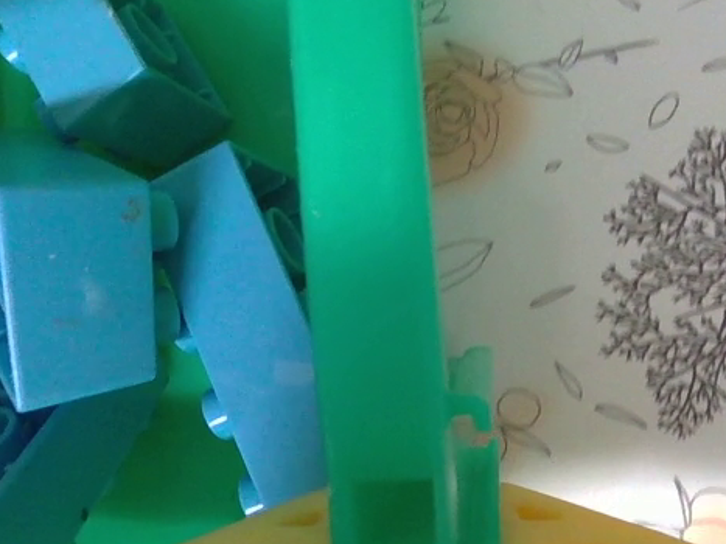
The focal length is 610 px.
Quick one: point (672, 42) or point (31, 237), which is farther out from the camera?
Given point (31, 237) and point (672, 42), the farther one from the lens is point (672, 42).

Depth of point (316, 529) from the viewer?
The z-distance from the camera to point (316, 529) is 7.5 centimetres.

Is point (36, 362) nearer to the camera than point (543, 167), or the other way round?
Between point (543, 167) and point (36, 362), the lens is nearest to point (36, 362).

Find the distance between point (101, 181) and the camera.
From the viewpoint of this photo, point (101, 181) is 8.7 centimetres away.

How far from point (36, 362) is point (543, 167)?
The distance from point (543, 167) to point (36, 362) is 9.3 centimetres.

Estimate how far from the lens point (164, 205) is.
Along the camera's viewing axis, point (164, 205) is 9.2 centimetres out.

